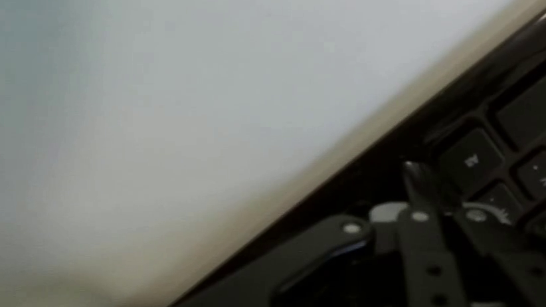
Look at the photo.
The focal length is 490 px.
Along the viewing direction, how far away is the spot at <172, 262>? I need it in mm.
188 mm
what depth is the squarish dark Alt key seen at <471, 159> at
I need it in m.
0.163 m
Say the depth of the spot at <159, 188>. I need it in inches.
7.1 in
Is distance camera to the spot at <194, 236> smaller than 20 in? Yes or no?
Yes
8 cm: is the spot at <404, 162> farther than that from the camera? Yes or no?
Yes
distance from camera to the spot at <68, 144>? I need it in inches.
6.9 in
